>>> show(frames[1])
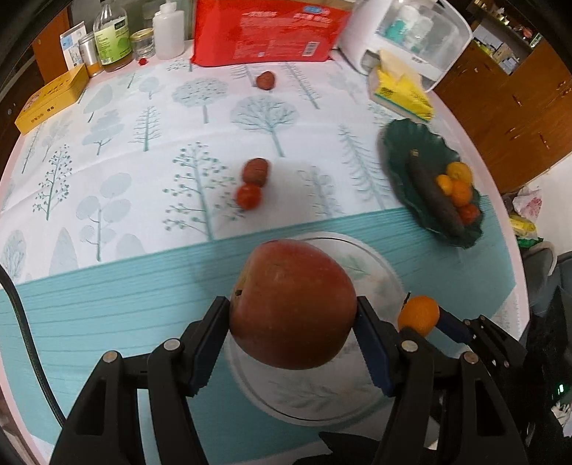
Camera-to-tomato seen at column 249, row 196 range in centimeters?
It's about 21.1 centimetres away.
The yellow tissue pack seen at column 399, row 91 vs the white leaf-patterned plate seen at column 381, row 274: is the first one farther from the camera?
yes
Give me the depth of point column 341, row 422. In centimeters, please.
That's 17.0 centimetres.
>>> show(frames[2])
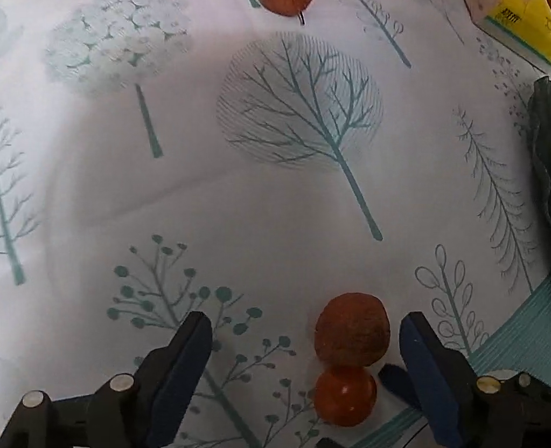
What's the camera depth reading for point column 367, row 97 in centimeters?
Around 17.7 centimetres.
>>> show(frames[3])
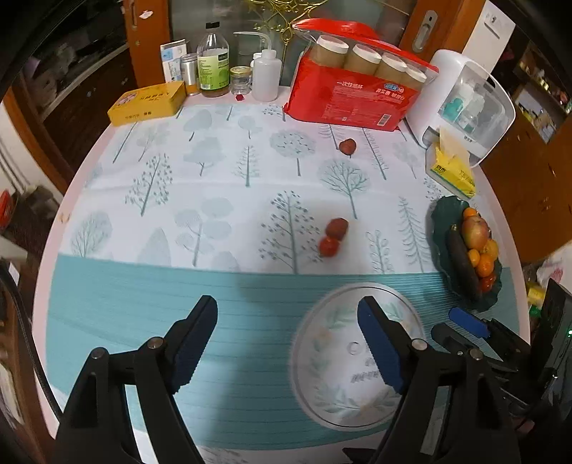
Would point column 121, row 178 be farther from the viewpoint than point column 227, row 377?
yes
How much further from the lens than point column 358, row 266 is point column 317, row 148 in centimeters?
Close to 9.0 centimetres.
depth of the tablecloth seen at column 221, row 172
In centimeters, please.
Its depth is about 32.8 centimetres.
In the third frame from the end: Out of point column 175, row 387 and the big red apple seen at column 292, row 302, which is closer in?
Point column 175, row 387 is nearer the lens.
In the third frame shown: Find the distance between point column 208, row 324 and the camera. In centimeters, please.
Approximately 10.0 centimetres.
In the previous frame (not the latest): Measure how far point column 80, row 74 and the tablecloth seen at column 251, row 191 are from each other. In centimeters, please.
Around 11.1 centimetres.
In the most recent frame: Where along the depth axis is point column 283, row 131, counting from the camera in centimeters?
It's 39.1 centimetres away.
